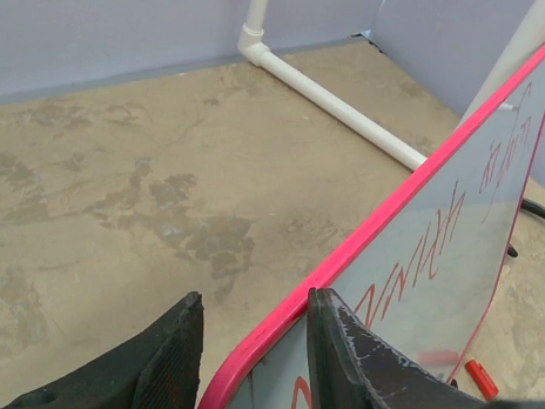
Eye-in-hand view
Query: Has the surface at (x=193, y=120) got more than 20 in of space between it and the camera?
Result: Yes
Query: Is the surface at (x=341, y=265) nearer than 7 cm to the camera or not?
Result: No
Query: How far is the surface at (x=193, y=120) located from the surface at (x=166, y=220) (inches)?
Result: 6.9 in
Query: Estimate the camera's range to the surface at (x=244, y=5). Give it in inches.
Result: 30.1 in
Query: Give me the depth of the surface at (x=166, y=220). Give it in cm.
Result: 52.9 cm
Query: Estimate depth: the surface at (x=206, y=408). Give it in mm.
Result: 127 mm
